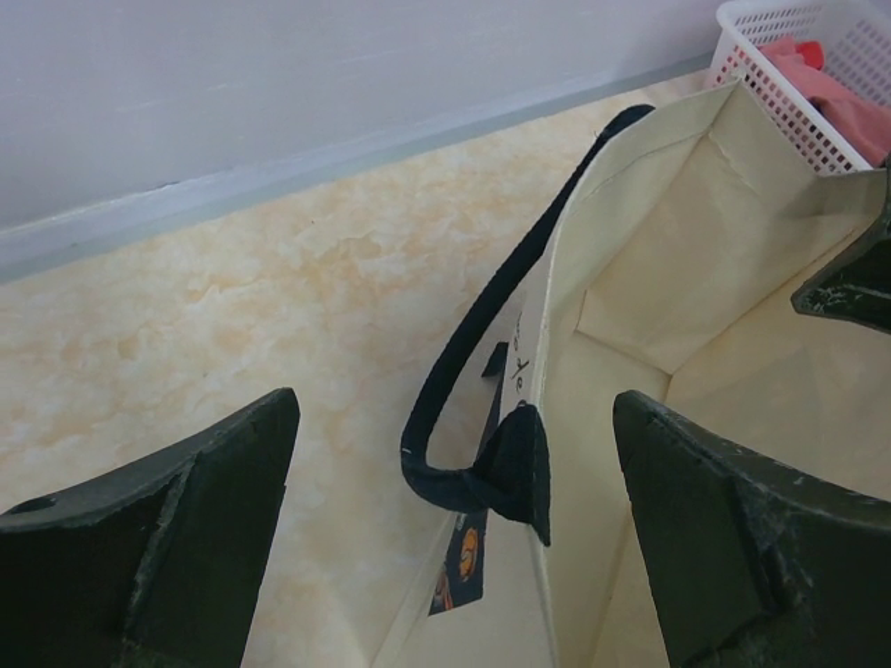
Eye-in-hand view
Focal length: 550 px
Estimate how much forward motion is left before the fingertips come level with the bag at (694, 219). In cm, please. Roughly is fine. around 18 centimetres
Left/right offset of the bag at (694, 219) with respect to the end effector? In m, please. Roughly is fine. right by 0.14 metres
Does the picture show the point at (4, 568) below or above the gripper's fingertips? below
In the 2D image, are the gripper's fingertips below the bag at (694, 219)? yes
